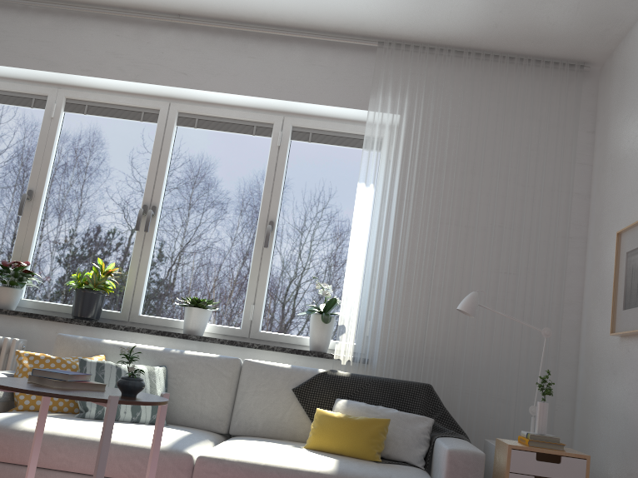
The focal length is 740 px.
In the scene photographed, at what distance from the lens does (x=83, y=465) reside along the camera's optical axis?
319cm

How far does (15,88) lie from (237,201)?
66.2 inches

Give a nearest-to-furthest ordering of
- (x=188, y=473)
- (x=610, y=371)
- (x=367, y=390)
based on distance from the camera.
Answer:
(x=188, y=473), (x=610, y=371), (x=367, y=390)

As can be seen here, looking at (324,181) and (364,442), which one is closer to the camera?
(364,442)

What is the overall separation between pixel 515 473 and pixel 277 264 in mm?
1987

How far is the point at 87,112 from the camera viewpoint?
4940mm

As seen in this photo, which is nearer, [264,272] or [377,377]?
[377,377]

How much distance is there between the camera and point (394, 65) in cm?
455

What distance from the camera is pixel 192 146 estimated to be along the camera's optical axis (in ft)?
16.0

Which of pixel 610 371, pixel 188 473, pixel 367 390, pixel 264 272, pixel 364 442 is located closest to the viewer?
pixel 188 473

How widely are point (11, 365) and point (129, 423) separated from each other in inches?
40.2

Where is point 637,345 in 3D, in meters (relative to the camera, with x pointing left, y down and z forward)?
(-1.46, 0.49, 3.35)

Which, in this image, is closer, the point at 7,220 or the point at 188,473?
the point at 188,473

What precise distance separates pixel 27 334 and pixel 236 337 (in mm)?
1223

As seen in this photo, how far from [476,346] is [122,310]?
2182 mm

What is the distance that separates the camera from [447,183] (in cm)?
441

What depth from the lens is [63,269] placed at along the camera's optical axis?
15.7 ft

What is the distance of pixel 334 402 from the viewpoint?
12.8 ft

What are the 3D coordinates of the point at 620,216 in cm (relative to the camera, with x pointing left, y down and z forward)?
(-158, -12, 380)

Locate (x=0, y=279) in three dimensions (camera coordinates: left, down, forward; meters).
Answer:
(2.02, 0.26, 4.79)

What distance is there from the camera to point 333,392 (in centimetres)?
392

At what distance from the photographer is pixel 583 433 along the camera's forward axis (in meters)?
3.99

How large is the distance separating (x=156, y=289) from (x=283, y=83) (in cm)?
153
